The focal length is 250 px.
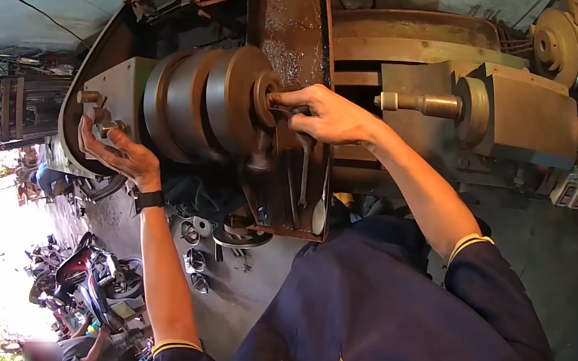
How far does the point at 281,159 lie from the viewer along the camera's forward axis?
0.528 meters

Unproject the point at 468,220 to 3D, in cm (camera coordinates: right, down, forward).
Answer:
(23.9, 5.1, 26.9)

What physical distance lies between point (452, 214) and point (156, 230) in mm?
410

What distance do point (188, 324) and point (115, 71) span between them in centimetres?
42.8

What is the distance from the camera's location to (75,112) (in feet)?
1.261

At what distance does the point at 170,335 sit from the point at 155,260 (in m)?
0.116

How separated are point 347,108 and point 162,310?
37.5 cm

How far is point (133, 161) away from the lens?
29.4 centimetres

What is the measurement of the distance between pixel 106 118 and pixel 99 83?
0.078 m

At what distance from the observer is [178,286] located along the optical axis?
0.328 meters

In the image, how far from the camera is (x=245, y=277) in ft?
5.371

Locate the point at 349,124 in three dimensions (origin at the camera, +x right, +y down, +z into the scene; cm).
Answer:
(7.1, -6.4, 28.2)

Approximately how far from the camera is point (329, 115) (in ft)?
0.914

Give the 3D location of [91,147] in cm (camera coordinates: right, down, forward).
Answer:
(-26.5, -4.7, 26.4)

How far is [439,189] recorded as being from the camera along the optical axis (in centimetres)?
27.6

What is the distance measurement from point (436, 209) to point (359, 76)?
0.341 m

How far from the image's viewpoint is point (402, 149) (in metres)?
0.288

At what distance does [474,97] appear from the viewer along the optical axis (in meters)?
0.206
